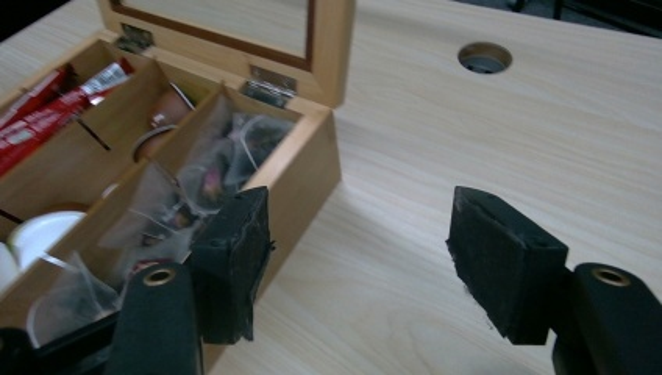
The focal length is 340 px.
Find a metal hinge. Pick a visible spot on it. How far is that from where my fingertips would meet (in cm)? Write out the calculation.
Where the fingertips would meet: at (357, 207), depth ≈ 11.2 cm
Metal hinge: at (269, 88), depth ≈ 21.9 cm
Ahead = object depth - fingertip depth = 21.9 - 11.2 = 10.7 cm
Right of the fingertips ≈ -4.8 cm
Down from the fingertips ≈ -7.0 cm
Distance = √(ahead² + right² + down²) = √(10.7² + (-4.8)² + (-7.0)²) = 13.7 cm
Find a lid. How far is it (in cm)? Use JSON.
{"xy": [306, 57], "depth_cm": 19.7}
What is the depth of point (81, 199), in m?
0.243
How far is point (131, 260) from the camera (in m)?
0.194
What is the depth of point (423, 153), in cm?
26.9
